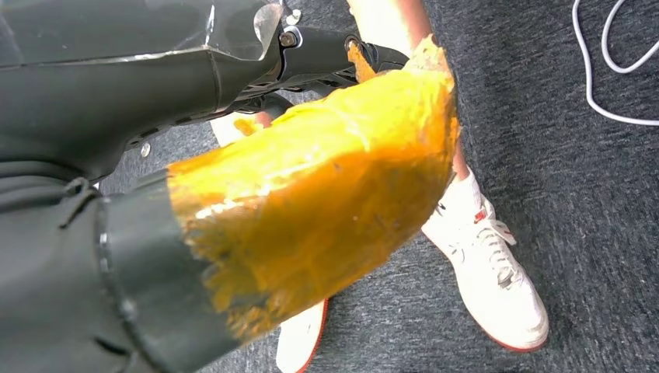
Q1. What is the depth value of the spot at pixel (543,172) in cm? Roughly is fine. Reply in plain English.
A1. Estimated at 53 cm.

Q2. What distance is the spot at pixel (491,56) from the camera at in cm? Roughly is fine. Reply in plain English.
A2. 62 cm from the camera.

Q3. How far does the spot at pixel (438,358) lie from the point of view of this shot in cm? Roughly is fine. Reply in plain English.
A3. Its depth is about 55 cm.

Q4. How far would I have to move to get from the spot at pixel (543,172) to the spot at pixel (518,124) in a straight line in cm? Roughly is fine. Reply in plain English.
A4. It's about 9 cm.

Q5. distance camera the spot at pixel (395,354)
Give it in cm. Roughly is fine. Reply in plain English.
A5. The spot at pixel (395,354) sits about 59 cm away.

